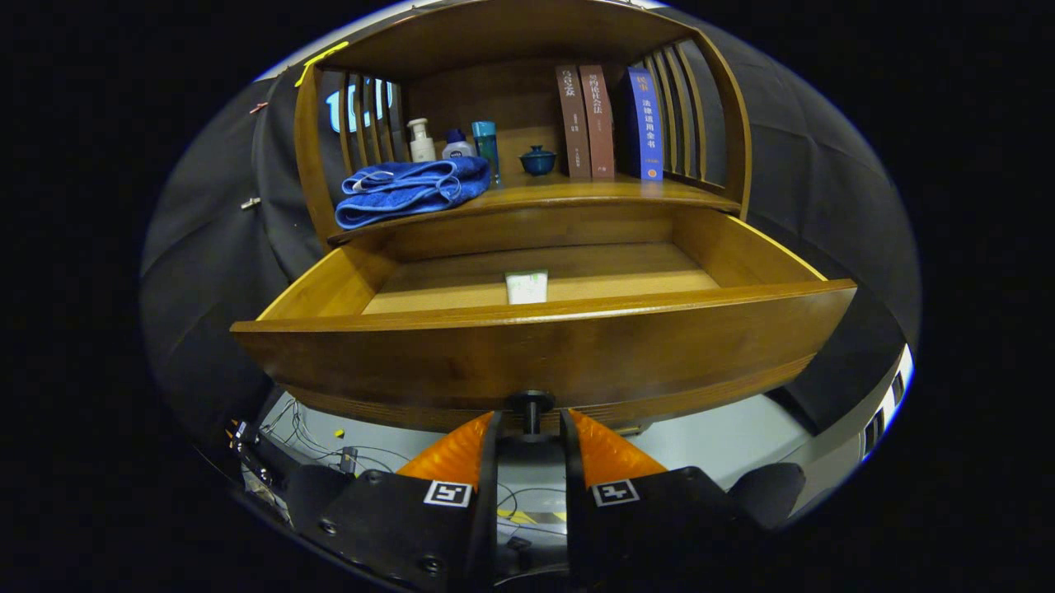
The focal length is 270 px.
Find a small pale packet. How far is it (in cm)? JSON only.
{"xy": [527, 287], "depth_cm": 30.4}
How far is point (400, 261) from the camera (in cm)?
42.3
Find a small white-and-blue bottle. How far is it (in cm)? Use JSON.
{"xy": [457, 146], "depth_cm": 39.4}
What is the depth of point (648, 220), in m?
0.381
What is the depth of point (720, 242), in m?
0.271
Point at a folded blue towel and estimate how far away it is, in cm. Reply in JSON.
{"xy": [412, 190], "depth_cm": 25.2}
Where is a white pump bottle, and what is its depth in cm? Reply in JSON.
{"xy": [421, 140], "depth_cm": 36.3}
